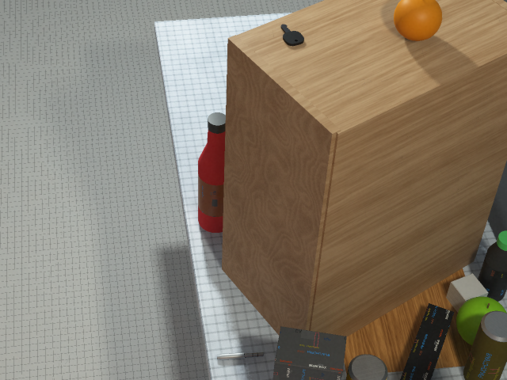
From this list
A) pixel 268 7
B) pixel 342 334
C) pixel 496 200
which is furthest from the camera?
pixel 268 7

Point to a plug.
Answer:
(238, 355)

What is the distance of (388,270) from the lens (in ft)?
4.670

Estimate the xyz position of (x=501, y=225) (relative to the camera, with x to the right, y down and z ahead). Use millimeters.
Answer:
(567, 81, 2198)

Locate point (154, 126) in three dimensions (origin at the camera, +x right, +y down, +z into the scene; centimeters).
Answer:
(-29.7, -19.1, 287.8)

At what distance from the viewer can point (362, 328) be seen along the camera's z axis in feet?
4.908

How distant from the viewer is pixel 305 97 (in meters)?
1.155

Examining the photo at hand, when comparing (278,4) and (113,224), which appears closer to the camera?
(113,224)

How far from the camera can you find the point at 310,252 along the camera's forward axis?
1.277 metres

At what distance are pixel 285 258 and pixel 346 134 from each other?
285mm

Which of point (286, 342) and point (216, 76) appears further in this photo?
point (216, 76)

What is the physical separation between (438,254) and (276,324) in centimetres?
27.5

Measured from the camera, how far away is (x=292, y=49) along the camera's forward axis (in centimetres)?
121.9

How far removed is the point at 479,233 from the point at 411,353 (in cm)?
24.4

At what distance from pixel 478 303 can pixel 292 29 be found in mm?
517

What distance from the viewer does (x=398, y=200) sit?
1.304 meters

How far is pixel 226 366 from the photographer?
1437mm

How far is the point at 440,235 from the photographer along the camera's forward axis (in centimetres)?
145.7

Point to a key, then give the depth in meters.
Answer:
[291,36], 1.231 meters
